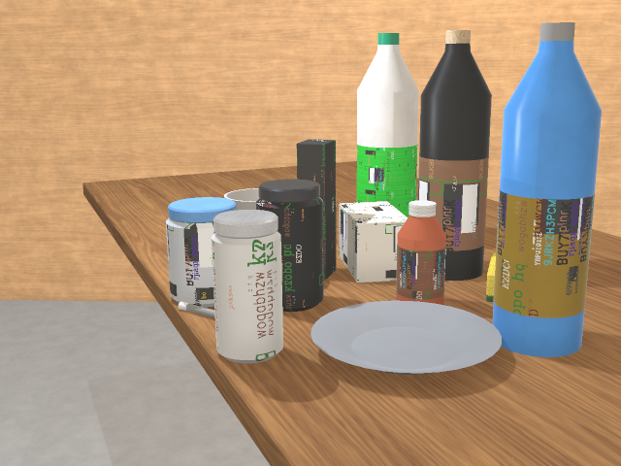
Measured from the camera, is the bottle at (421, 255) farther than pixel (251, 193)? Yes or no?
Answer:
No
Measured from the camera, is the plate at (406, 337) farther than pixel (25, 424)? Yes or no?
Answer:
No
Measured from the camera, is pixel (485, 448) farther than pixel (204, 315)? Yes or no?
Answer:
No
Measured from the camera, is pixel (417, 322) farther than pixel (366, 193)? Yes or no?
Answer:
No
